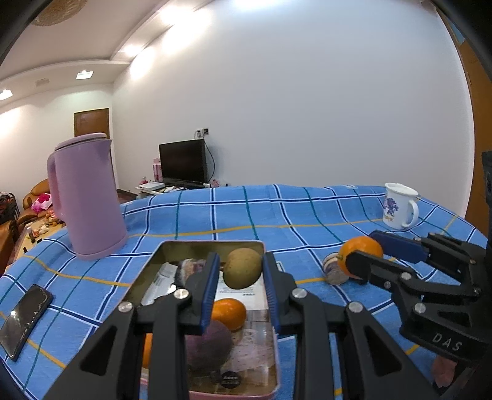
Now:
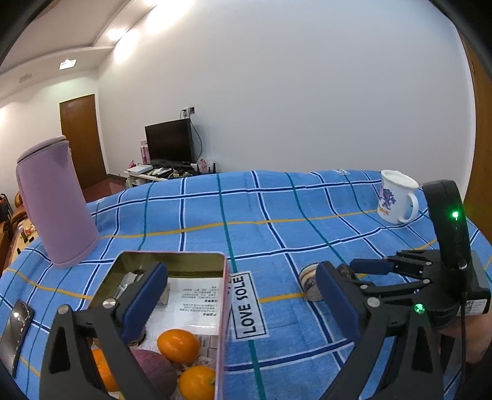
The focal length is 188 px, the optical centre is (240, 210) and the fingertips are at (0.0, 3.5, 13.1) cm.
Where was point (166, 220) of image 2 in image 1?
[196, 223]
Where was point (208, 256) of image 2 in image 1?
[251, 245]
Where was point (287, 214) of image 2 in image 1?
[305, 220]
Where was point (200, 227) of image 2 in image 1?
[230, 229]
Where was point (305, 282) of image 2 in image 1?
[326, 268]
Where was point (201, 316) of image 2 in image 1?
[241, 296]
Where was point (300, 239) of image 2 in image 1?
[319, 239]
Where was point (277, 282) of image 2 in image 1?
[303, 270]
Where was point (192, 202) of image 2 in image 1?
[221, 208]
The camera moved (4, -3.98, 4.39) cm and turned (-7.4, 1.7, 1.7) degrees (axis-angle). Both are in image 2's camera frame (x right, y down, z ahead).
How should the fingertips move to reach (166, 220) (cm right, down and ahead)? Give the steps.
Match in image 1: (196, 223)
Lens distortion: too large to triangulate
Estimated depth ~ 33.2 cm
Right of the camera ~ -13.9 cm
Down from the camera ~ 1.9 cm
From the fingertips = (right, down, depth) - fingertips = (-13.9, 1.9, 33.2) - (0.0, 3.5, 13.1) = (-13.9, -1.6, 20.1) cm
Between the fingers? no
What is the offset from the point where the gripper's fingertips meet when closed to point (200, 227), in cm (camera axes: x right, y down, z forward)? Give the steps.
Match in image 1: (230, 229)
Lens distortion: small
Without the rotation = (230, 229) rotated by (7.4, -1.7, -1.7) degrees = (225, 205)
Disparity in x = 225 - 200 = 25 px
Pixels from centre = 225 - 240 = -15 px
Depth = (focal length * move right - pixels from centre * move ahead) / disparity = (188 * 4 - (-15) * 4.39) / 25 = (752 - (-65.85)) / 25 = 817.85 / 25 = 32.7 cm
Right of the camera ~ -7.2 cm
Down from the camera ~ 3.1 cm
From the fingertips = (right, down, depth) - fingertips = (-7.2, 3.1, 32.7) - (0.0, 3.5, 13.1) = (-7.2, -0.4, 19.6) cm
Between the fingers? no
